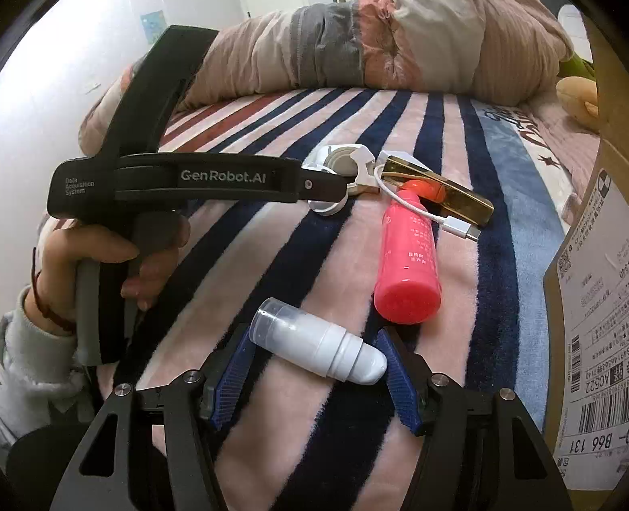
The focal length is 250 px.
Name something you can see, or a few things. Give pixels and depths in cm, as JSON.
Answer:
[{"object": "pink bottle", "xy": [409, 254], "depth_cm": 10.9}, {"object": "white spray bottle", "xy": [317, 345], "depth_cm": 9.7}]

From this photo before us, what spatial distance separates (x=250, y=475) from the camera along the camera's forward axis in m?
0.076

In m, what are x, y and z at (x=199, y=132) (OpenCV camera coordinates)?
(-0.223, -0.243, 0.404)

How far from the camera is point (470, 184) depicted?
189 mm

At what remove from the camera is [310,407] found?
98mm

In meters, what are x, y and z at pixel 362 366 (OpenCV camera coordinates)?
(0.020, 0.045, 0.093)

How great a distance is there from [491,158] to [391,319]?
0.797 feet

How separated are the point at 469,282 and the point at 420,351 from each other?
57 millimetres

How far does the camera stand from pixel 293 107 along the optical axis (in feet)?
1.348

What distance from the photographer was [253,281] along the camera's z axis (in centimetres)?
15.3

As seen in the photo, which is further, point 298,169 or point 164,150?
point 164,150

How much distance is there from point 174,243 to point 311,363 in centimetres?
10.3

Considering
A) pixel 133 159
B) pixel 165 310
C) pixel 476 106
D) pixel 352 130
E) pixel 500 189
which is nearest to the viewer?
pixel 133 159

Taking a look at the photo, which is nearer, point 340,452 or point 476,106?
point 340,452

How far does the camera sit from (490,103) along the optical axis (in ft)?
1.208

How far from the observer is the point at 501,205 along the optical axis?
16.6cm

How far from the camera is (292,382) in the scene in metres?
0.107

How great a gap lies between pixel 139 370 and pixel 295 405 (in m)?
0.106
